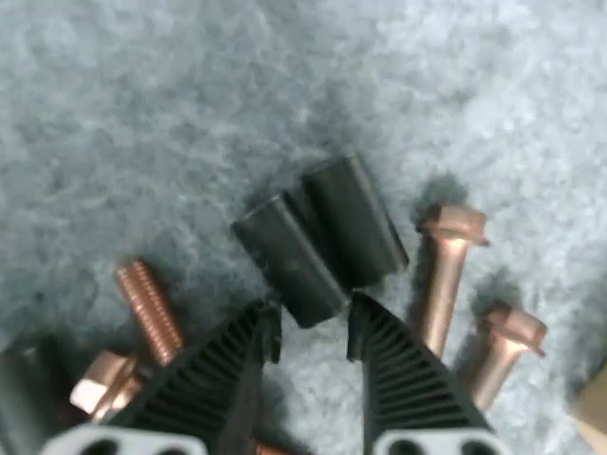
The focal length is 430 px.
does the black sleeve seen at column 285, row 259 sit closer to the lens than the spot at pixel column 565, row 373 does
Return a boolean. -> True
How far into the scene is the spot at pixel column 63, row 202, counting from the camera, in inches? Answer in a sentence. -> Measured from the camera, the spot at pixel column 63, row 202 is 4.3 inches away.
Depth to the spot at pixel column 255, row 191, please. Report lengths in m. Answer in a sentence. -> Along the camera's viewing axis, the spot at pixel column 255, row 191 is 0.117 metres out.
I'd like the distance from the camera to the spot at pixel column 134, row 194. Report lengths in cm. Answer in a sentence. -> The spot at pixel column 134, row 194 has a depth from the camera of 11.2 centimetres.
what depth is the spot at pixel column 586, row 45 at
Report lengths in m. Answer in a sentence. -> The range from the camera to the spot at pixel column 586, row 45 is 0.136 metres.
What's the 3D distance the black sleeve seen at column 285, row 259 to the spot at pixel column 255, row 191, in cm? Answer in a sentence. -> The segment joining the black sleeve seen at column 285, row 259 and the spot at pixel column 255, row 191 has a length of 2.4 centimetres.
